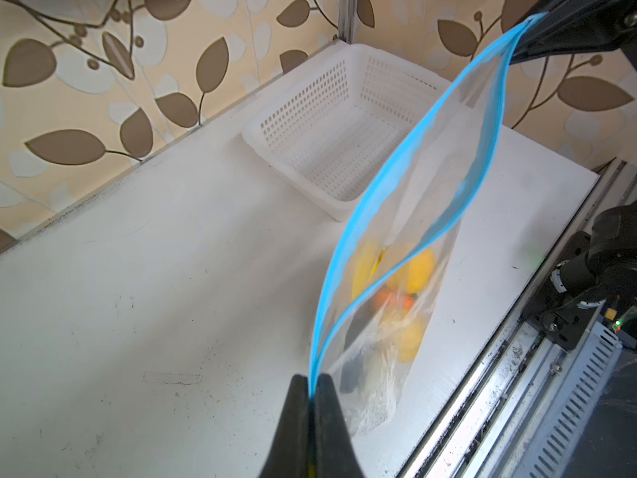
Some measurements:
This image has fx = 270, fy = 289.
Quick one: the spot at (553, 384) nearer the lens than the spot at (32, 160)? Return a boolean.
true
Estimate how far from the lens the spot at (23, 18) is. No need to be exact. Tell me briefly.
Estimated at 38 centimeters.
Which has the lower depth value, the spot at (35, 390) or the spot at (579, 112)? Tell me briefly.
The spot at (35, 390) is in front.
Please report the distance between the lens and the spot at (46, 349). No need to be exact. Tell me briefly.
Roughly 41 centimeters.
